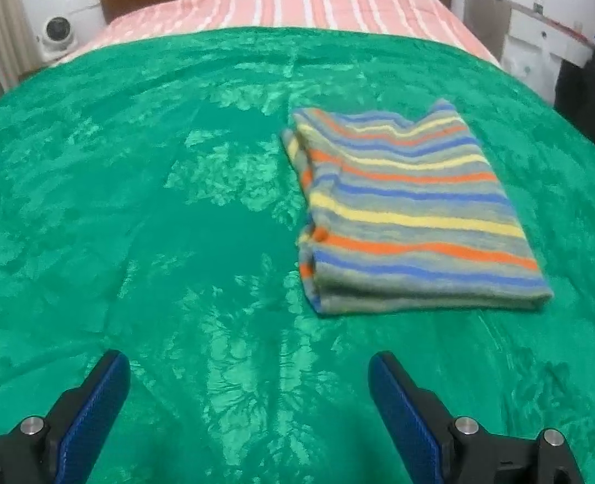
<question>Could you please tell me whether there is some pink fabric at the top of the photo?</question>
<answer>Yes, there is pink striped fabric at the top of the photo.</answer>
<question>Range to the green bedspread at column 118, row 185, in cm? Reply in plain English.</question>
<answer>The camera sees the green bedspread at column 118, row 185 at a depth of 26.1 cm.</answer>
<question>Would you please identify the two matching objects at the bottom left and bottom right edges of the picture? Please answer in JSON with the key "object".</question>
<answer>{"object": "gripper fingers"}</answer>
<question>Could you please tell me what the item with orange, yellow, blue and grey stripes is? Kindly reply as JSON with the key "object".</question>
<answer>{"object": "folded knit fabric item"}</answer>
